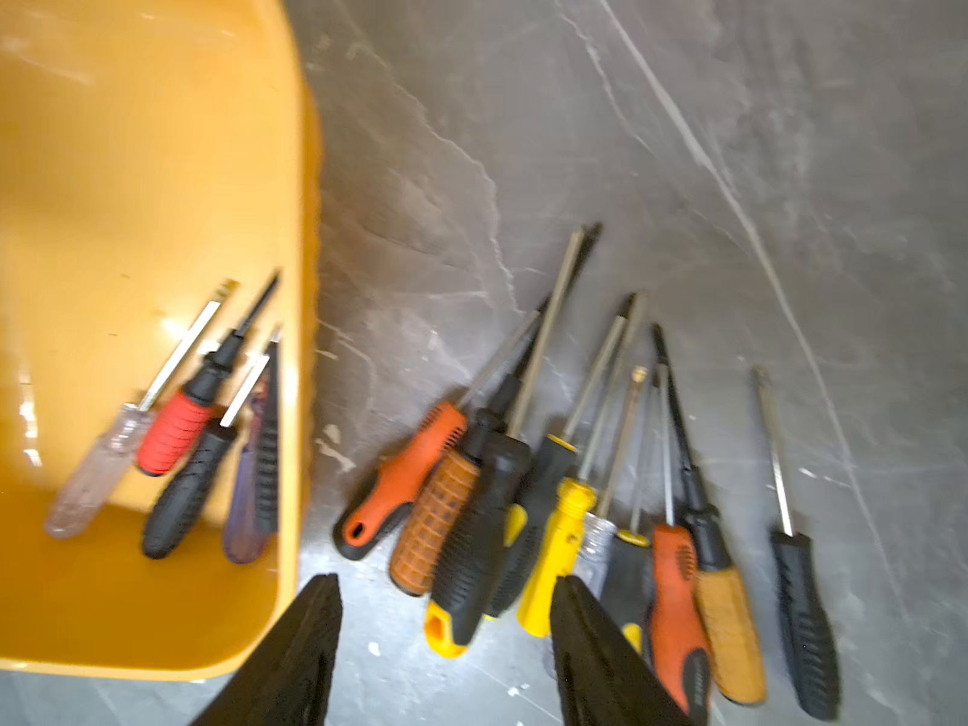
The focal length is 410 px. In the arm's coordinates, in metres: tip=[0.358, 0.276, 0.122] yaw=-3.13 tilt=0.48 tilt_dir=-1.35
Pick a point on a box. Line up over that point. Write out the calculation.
Box: pixel (105, 333)
Where the gripper would land: (455, 485)
Offset right in the picture ≈ -0.166 m
Offset up in the picture ≈ 0.064 m
Picture right, in the arm's axes = (cos(yaw), sin(yaw)) = (cos(-3.13), sin(-3.13)) = (-1.000, -0.012)
Picture up, in the arm's axes = (-sin(yaw), cos(yaw)) = (0.012, -1.000)
Move = offset right · picture right + offset up · picture up = -0.166 · (-1.000, -0.012) + 0.064 · (0.012, -1.000) = (0.167, -0.062) m
Target = tip + move = (0.358, 0.276) + (0.167, -0.062) = (0.525, 0.214) m
Distance to move = √(0.167² + (-0.062)²) = 0.178 m
Lined up before moving (within 0.02 m)? 0.178 ≥ 0.02, so no
